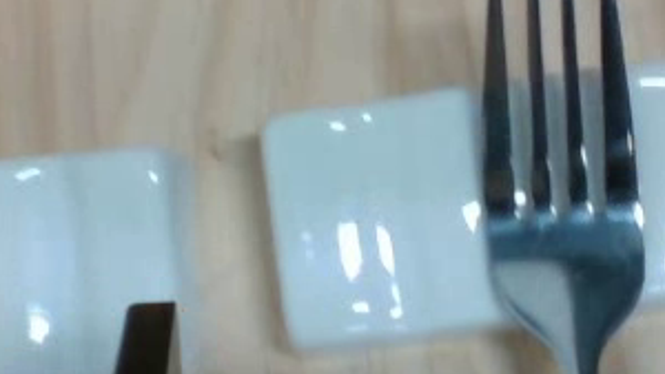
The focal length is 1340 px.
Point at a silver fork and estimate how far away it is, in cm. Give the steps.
Pixel: (566, 260)
Opposite edges: (490, 247), (642, 235)
Size in pixels = sqrt((642 - 490)^2 + (247 - 235)^2) = 152 px
Physical size: about 2.5 cm
Distance = focal length * physical size / size in pixels = 1340 * 2.5 / 152 = 22.0 cm
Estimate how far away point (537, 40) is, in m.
0.235
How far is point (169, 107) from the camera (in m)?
0.268
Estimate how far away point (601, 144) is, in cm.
23.0
